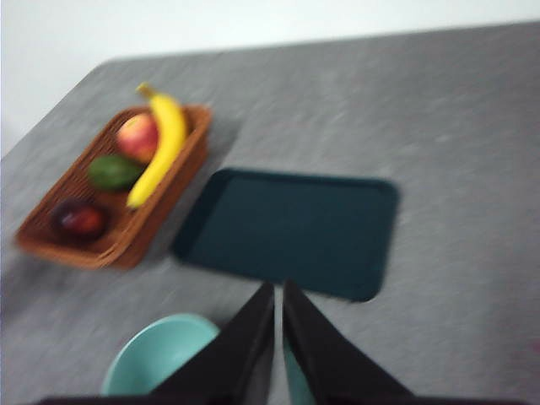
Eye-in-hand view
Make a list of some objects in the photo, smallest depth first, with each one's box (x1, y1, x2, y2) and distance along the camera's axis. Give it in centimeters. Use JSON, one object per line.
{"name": "teal bowl", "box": [101, 314, 219, 396], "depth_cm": 38.3}
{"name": "dark green tray", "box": [172, 170, 398, 300], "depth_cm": 43.8}
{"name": "brown basket", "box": [16, 105, 211, 269], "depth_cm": 44.8}
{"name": "dark purple fruit", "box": [51, 198, 108, 240], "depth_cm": 50.1}
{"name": "green avocado", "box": [88, 154, 144, 191], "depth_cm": 54.6}
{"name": "red apple", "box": [116, 113, 159, 164], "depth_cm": 55.7}
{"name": "yellow banana", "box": [127, 83, 187, 208], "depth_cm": 56.1}

